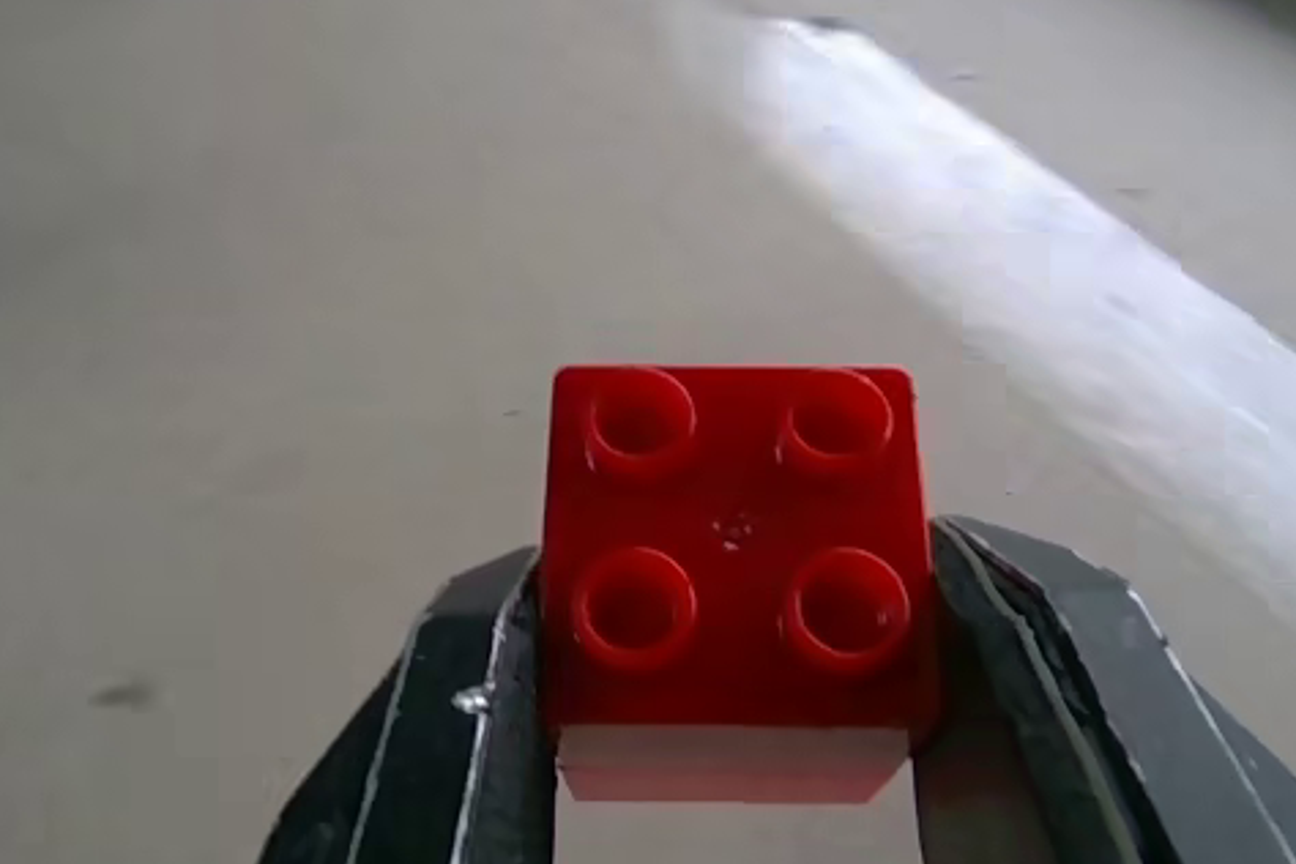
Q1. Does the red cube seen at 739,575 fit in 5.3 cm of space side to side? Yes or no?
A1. yes

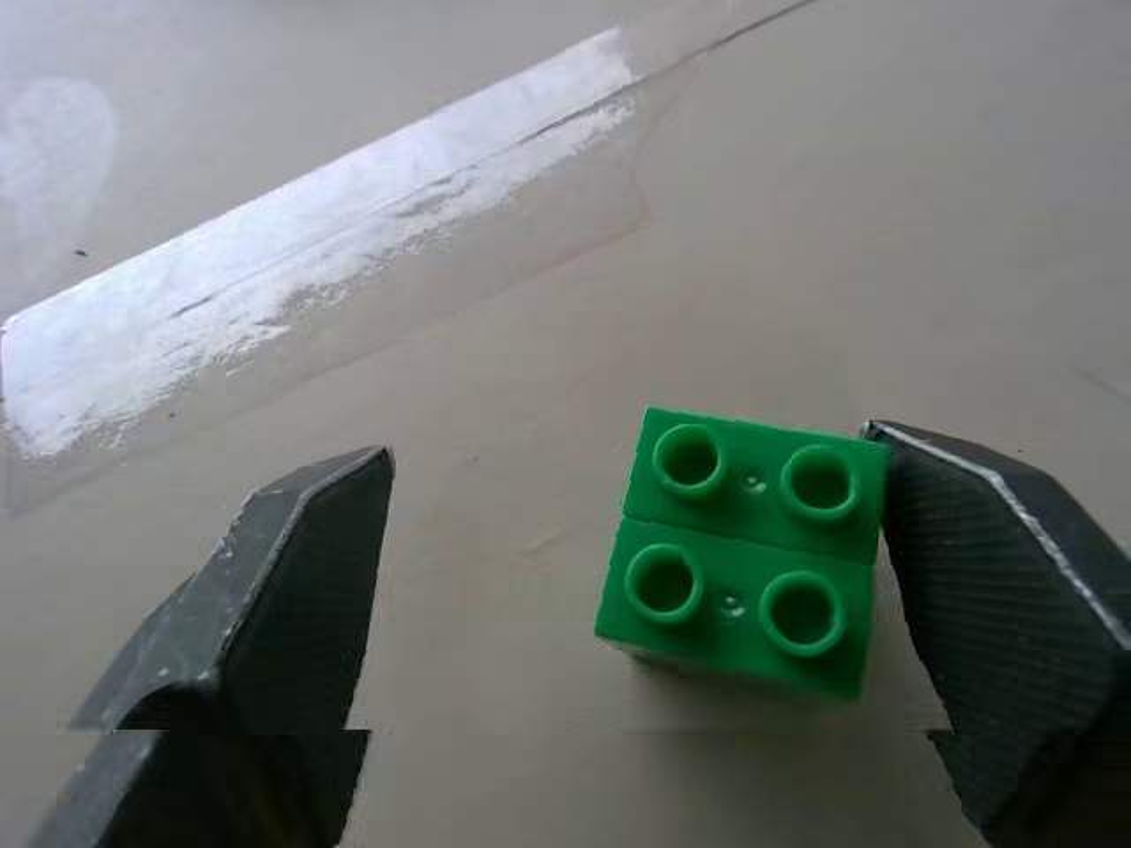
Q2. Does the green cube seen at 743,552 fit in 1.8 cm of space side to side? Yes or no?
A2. no

